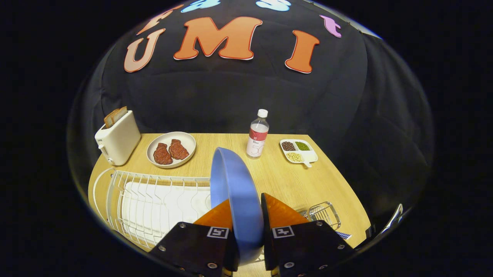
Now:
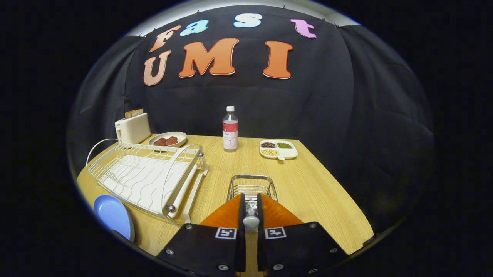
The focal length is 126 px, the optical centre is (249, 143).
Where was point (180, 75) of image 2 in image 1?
[175, 57]
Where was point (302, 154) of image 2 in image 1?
[318, 155]
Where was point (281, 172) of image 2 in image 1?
[309, 178]
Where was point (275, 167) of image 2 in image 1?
[303, 174]
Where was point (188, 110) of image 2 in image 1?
[187, 100]
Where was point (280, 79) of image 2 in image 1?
[301, 73]
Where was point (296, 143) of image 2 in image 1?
[309, 141]
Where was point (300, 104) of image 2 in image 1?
[314, 101]
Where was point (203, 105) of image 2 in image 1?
[208, 95]
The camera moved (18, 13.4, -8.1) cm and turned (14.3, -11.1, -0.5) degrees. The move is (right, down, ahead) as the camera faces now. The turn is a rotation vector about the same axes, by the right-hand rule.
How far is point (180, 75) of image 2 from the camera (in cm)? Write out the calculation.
In image 1: (175, 57)
Lens distortion: too large to triangulate
Estimated depth ≈ 55.1 cm
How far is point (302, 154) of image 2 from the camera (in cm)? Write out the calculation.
In image 1: (318, 155)
Lens distortion: too large to triangulate
Estimated depth ≈ 49.1 cm
